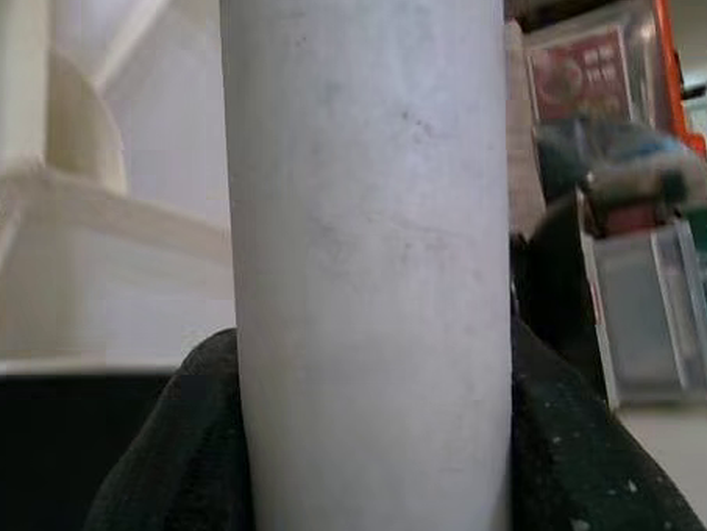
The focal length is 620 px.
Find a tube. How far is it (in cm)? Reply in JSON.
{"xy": [362, 260], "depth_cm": 5.8}
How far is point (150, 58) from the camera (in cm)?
20.8
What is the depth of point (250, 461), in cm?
6.6
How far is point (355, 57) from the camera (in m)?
0.06
